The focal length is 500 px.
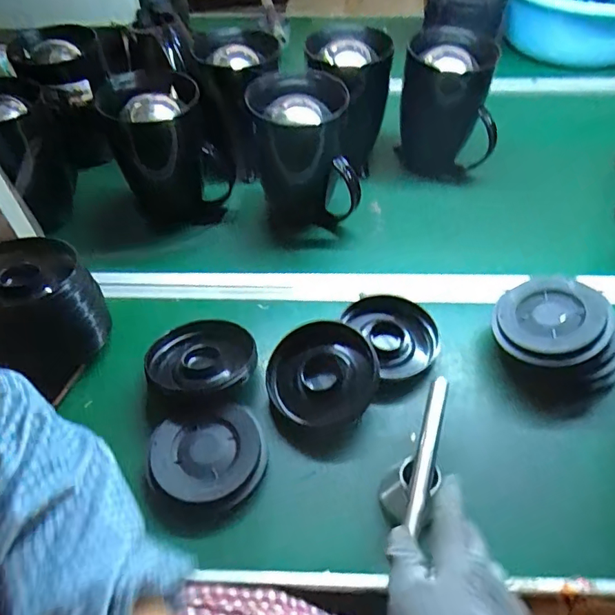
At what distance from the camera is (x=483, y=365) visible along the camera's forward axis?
60.2 centimetres

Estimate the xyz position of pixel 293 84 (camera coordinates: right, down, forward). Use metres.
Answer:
(-0.019, -0.301, 0.673)

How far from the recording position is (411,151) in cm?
84.0

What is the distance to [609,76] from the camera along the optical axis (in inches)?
43.10

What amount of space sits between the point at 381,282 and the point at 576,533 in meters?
0.34

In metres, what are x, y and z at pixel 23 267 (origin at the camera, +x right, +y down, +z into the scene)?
(-0.305, -0.043, 0.535)

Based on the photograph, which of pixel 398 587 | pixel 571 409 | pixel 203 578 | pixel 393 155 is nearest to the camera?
pixel 398 587

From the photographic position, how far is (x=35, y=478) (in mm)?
299

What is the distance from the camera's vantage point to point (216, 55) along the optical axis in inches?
29.38

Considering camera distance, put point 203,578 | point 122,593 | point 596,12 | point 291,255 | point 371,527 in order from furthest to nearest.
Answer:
point 596,12, point 291,255, point 371,527, point 203,578, point 122,593

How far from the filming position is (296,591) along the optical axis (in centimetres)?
45.1

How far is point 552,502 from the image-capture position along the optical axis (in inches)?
20.40

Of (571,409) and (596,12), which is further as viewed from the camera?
(596,12)

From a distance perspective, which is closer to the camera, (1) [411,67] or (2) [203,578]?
(2) [203,578]

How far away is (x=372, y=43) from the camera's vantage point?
75.9cm

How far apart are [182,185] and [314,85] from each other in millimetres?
264

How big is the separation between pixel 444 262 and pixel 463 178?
153 millimetres

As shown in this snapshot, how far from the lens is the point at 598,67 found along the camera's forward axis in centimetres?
109.0

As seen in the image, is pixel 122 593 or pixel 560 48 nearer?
pixel 122 593

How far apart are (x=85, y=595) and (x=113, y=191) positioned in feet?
2.16

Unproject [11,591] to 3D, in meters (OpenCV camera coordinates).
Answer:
(-0.159, 0.152, 0.268)

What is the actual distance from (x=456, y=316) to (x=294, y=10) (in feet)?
3.75

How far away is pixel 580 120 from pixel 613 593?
64.1cm
